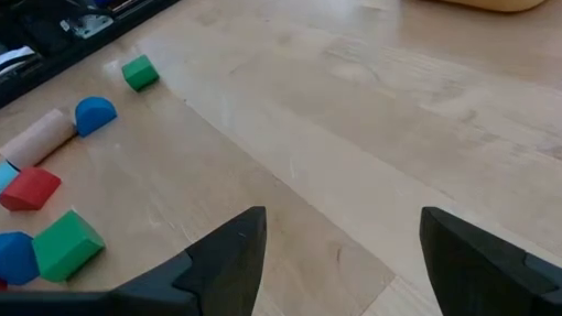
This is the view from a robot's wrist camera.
[INFO] closer to TCP (the green cube at (x=66, y=244)/the red block at (x=26, y=194)): the green cube
